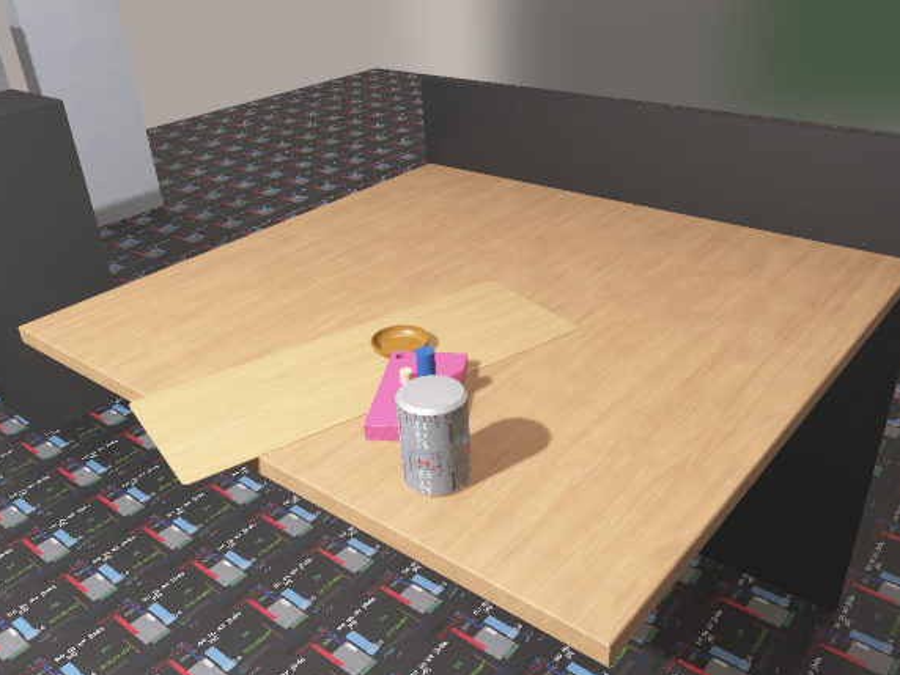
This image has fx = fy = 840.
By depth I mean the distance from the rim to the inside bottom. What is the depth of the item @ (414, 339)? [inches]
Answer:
0.5 in.
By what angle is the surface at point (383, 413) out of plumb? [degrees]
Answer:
90°.
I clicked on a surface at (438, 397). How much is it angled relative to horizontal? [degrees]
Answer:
0°.
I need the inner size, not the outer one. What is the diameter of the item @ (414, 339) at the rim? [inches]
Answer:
3.0 in.
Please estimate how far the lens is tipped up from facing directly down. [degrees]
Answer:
62°.
